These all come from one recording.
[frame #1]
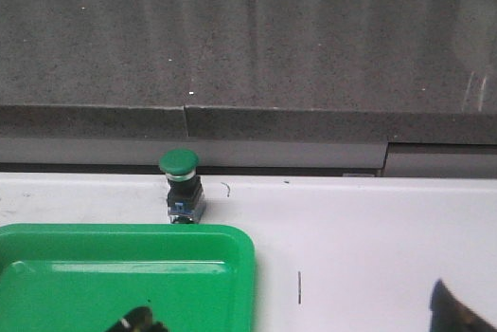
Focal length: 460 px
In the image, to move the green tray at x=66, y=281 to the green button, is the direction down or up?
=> up
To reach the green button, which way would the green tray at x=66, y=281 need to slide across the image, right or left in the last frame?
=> right
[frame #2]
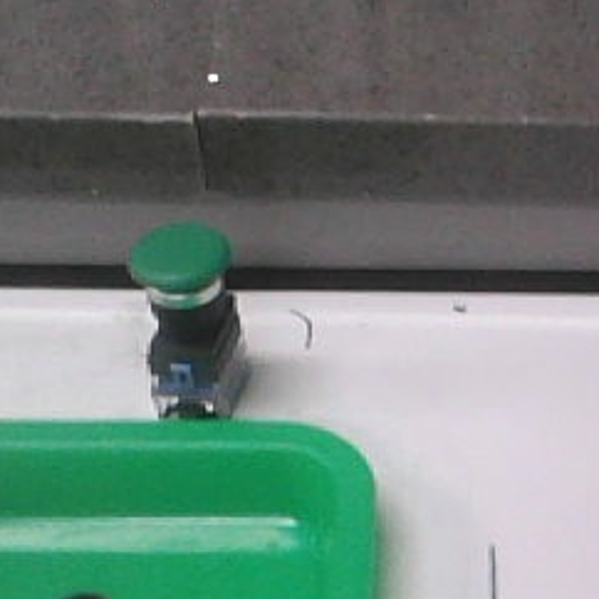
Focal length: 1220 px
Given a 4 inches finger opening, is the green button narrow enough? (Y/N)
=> Y
